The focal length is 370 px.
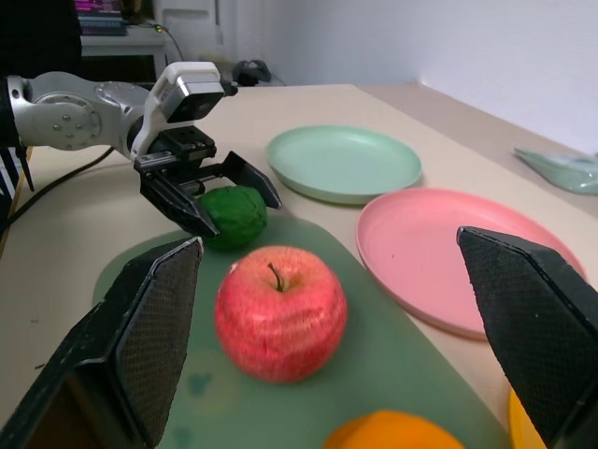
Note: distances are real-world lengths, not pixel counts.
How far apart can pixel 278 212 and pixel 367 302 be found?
0.138 metres

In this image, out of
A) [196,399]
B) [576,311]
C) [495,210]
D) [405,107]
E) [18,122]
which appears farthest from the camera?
[405,107]

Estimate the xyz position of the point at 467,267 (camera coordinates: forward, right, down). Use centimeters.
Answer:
(9.6, 4.5, 1.1)

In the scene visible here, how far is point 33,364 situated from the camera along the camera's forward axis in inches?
8.92

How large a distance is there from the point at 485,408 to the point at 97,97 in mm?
370

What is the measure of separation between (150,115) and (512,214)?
354 millimetres

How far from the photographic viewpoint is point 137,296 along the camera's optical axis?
65 mm

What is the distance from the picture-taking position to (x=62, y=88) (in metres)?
0.301

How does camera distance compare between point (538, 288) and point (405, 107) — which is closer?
point (538, 288)

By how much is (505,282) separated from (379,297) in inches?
8.64

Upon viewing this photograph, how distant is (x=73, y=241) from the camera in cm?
31.9

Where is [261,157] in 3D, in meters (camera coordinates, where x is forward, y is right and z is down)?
(0.493, -0.045, -0.088)

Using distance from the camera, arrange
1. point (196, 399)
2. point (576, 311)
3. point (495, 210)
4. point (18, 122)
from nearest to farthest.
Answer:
point (576, 311) < point (196, 399) < point (18, 122) < point (495, 210)

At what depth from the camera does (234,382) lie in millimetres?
224

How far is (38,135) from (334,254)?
0.273 meters

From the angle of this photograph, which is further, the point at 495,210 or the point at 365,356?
the point at 495,210

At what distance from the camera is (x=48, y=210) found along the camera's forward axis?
14.01 inches

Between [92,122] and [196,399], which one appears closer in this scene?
[196,399]

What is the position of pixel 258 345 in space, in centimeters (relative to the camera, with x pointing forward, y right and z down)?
(19.4, -1.9, 6.4)

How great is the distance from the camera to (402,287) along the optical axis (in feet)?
0.985

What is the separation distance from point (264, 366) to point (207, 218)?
0.120 m

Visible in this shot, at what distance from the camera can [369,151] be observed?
1.719ft

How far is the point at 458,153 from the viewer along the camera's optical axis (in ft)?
1.817
